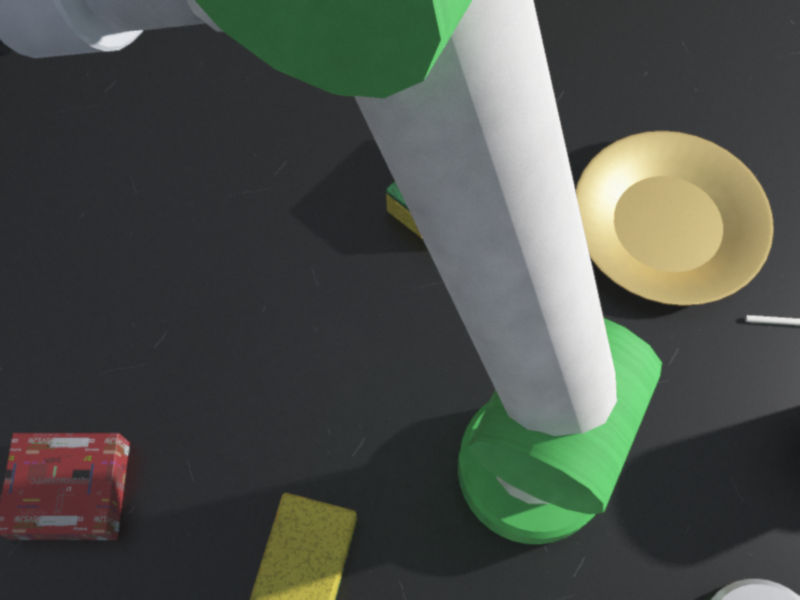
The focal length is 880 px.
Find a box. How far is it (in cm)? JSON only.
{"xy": [63, 487], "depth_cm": 63.7}
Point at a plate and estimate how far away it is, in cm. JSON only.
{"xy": [674, 217], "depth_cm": 75.0}
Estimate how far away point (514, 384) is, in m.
0.429
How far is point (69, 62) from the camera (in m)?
0.825
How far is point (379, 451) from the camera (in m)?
0.675
